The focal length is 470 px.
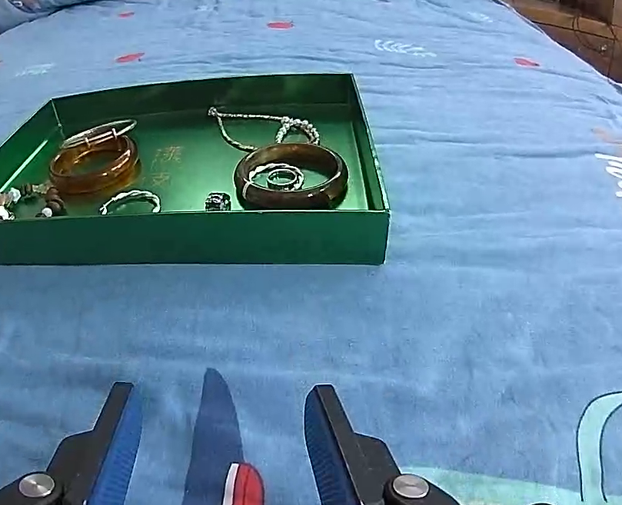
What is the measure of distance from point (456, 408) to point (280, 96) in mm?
318

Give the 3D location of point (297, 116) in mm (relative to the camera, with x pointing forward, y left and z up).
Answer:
(402, 10, 118)

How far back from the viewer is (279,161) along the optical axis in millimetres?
335

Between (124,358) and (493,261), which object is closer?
(124,358)

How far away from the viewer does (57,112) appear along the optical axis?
41.8 cm

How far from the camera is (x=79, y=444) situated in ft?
0.27

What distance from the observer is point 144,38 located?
0.70 metres

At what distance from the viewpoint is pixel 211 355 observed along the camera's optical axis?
20.8cm

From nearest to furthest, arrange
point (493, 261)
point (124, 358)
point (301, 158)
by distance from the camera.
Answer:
point (124, 358) < point (493, 261) < point (301, 158)

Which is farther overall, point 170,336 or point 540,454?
point 170,336

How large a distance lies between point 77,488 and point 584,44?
169.7 cm

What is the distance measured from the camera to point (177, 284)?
243 millimetres

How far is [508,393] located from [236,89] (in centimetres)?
34.0

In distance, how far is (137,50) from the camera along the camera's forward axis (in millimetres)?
635

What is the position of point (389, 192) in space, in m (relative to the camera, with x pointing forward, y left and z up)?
(0.310, -0.053, 0.039)

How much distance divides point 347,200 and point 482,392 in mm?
156

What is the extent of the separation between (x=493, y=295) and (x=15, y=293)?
0.27 metres

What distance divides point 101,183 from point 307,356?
21.1 cm

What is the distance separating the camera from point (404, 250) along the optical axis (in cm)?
26.5

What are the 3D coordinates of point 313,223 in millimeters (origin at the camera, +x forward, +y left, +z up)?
(243, -1, 15)

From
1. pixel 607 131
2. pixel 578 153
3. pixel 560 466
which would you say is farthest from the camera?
pixel 607 131

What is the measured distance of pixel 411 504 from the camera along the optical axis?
7.2cm

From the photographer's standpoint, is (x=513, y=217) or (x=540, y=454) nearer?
(x=540, y=454)
